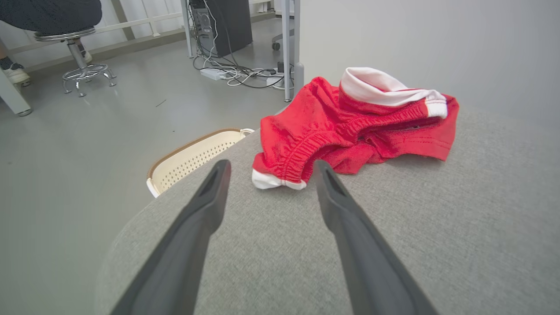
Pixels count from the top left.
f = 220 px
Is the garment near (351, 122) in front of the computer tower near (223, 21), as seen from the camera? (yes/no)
yes
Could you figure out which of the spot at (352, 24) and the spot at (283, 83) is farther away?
the spot at (283, 83)
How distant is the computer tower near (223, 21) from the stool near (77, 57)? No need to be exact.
approx. 975 mm
